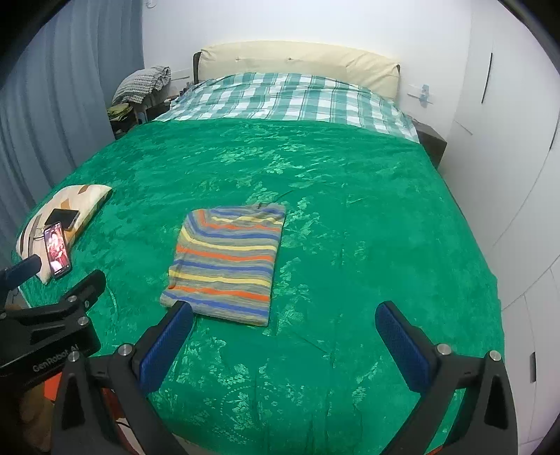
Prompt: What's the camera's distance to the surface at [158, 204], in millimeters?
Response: ~503 millimeters

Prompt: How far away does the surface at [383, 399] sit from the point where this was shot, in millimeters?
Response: ~236 millimeters

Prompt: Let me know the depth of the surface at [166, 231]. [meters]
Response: ~0.443 meters

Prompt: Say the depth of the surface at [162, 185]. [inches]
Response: ~22.0 inches

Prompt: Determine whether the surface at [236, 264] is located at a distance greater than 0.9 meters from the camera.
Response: Nope

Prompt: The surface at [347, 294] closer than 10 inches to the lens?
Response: Nope

